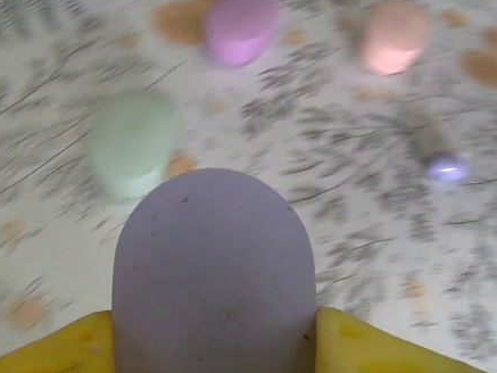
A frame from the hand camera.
Tell me if the lilac case at <213, 278> is up or down from the earbuds at <445, 168> in this photo.
Answer:
Down
In relation to the earbuds at <445, 168>, is the lilac case at <213, 278> right or left in the image?
Answer:
Left
camera frame: the location of the green case at <134, 142> relative to the lilac case at <213, 278>, as left/right, up/down, forward/back distances? Give it in inches.
Answer:
Left 1.5 inches, up 1.4 inches, forward 5.3 inches
I'm curious, is the green case at <134, 142> wider than 1 inch? (yes/no)
Answer:
Yes
If the robot picked up the lilac case at <213, 278> and carried it to the earbuds at <445, 168>, would that object end up farther from the camera or closer to it than where it started?
Answer:
Farther
